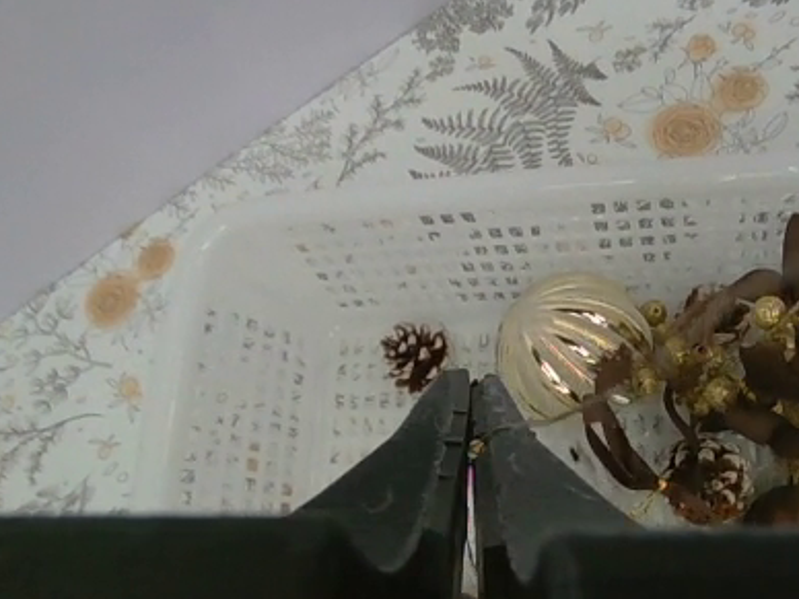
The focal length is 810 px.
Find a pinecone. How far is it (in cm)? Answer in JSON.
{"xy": [414, 350], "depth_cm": 42.8}
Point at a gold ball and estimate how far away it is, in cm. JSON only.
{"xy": [771, 309], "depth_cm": 33.5}
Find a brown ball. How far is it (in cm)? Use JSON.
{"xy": [789, 505], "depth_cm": 35.4}
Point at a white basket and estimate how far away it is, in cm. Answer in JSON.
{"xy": [272, 392], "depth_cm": 44.6}
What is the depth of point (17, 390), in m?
0.537
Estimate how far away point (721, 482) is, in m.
0.363
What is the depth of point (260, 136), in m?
0.554
